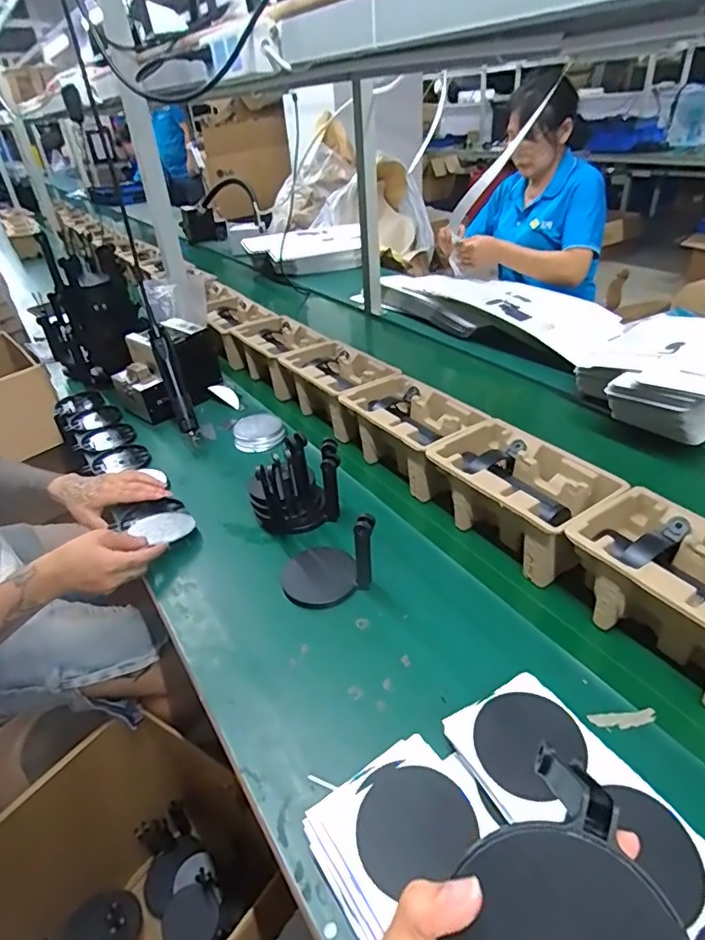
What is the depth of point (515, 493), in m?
0.679
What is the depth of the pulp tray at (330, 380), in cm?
105.5
